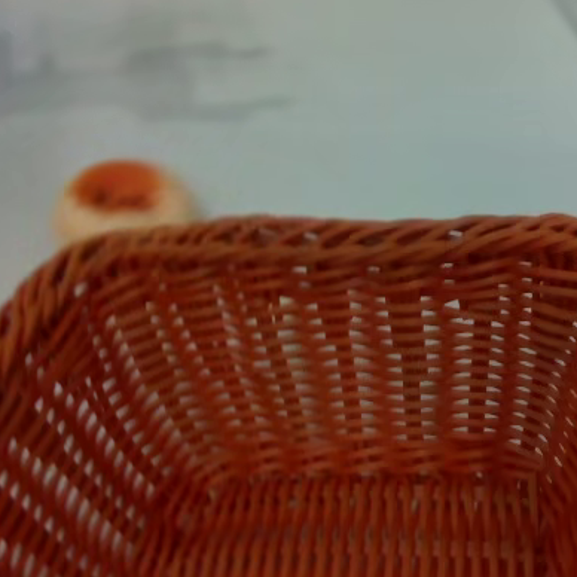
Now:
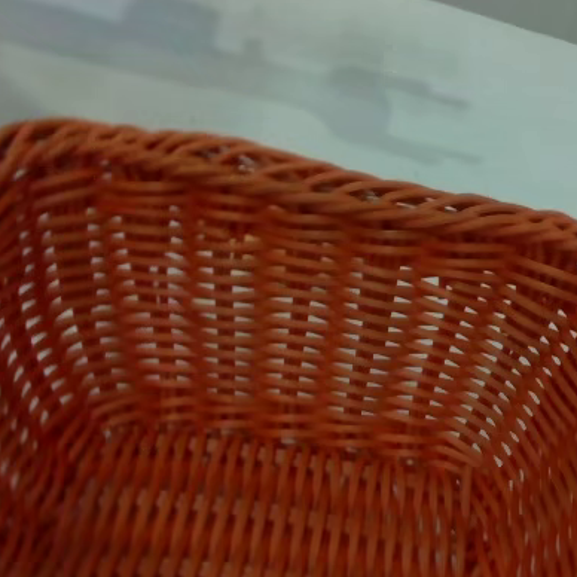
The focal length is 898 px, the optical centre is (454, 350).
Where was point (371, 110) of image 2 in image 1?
[181, 93]
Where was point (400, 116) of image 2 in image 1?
[211, 90]
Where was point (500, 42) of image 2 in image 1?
out of view
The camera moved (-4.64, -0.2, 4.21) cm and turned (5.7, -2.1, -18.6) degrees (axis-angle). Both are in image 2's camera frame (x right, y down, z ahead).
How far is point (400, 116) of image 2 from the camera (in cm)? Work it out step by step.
Same point in image 1: (211, 90)
Lens distortion: small
With the camera's turn undone = (211, 90) rotated by (-5.7, 2.1, 18.6) degrees = (329, 129)
Disparity in x = 329 - 400 = -71 px
Pixels from centre = 329 - 454 = -125 px
Depth = (focal length * move right - pixels from centre * move ahead) / disparity = (898 * (-4.64) - (-125) * 4.21) / (-71) = (-4166.72 - (-526.25)) / (-71) = -3640.47 / (-71) = 51.3 cm
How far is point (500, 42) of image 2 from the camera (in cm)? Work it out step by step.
Same point in image 1: out of view, so can't triangulate
Depth by eye ≈ 65.5 cm
